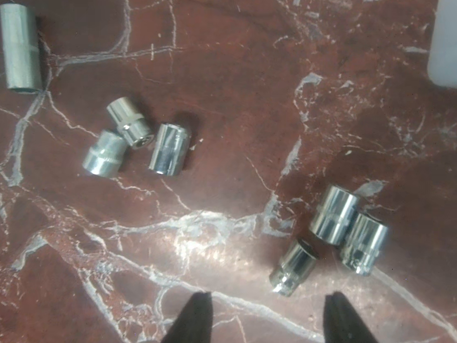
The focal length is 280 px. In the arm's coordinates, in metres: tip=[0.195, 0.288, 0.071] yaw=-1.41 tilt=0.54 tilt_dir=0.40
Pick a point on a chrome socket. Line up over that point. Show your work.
Chrome socket: pixel (299, 260)
Spot straight below the gripper: (280, 259)
Error right in the image ≈ 0.009 m
Error up in the image ≈ 0.002 m
Image right, in the arm's axes = (cos(yaw), sin(yaw)) = (cos(-1.41), sin(-1.41)) = (0.160, -0.987)
Image up, in the arm's axes = (-sin(yaw), cos(yaw)) = (0.987, 0.160)
Move = error right · image right + error up · image up = 0.009 · (0.160, -0.987) + 0.002 · (0.987, 0.160) = (0.003, -0.009) m
Goal = tip + move = (0.195, 0.288) + (0.003, -0.009) = (0.198, 0.279) m
Distance to move = √(0.003² + (-0.009)²) = 0.009 m
Lined up to begin with (within 0.02 m)? 0.009 < 0.02, so yes
